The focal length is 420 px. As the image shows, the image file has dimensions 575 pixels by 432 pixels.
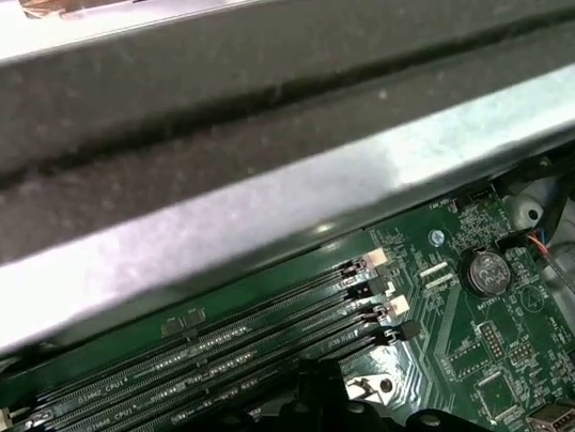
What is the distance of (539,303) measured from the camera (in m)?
0.20

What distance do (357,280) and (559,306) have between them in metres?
0.12

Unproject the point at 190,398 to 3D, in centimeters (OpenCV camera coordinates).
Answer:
(-3.6, 6.9, 16.1)

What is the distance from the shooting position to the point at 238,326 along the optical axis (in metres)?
0.17

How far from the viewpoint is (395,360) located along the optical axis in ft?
0.59

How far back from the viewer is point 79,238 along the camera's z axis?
0.03 m

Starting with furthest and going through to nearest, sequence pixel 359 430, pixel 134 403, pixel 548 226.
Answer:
pixel 548 226 > pixel 134 403 > pixel 359 430

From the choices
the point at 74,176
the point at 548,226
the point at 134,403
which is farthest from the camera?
the point at 548,226

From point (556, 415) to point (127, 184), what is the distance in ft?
0.69

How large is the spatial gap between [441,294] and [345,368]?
56 millimetres

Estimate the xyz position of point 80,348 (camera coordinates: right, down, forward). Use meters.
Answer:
(-0.078, 0.050, 0.159)

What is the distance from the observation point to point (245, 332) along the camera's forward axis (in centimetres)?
17.1

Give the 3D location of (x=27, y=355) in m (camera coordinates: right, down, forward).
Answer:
(-0.094, 0.050, 0.153)

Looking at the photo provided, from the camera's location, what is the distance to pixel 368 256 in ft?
0.56

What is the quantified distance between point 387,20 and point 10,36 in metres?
0.24

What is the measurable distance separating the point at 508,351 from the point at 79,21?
26.3 cm

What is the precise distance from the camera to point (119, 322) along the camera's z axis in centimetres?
16.2

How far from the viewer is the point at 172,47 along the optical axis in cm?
3.1

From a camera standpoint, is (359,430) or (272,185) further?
(359,430)

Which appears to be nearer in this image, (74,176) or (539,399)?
(74,176)

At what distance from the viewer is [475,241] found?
202 mm

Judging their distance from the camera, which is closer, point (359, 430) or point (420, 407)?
point (359, 430)

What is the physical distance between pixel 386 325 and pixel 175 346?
8.4 centimetres
